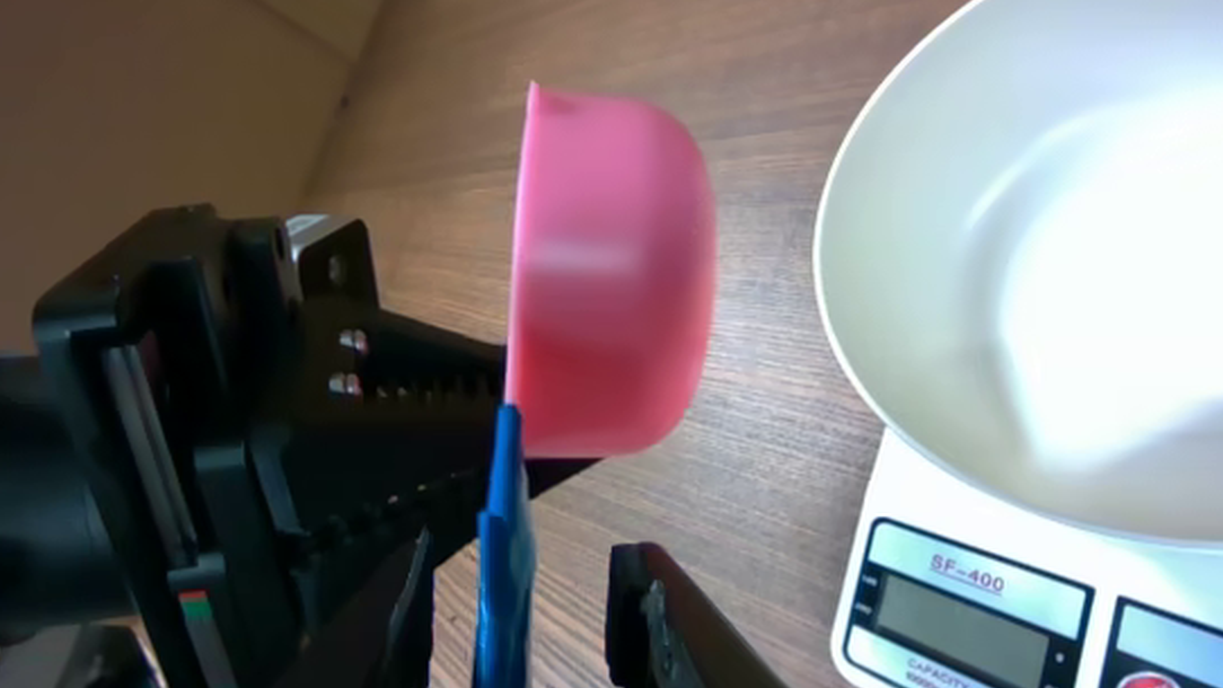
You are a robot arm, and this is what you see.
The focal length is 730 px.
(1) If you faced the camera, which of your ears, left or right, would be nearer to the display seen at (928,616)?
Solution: Left
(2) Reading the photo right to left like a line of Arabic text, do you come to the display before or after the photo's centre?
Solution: Before
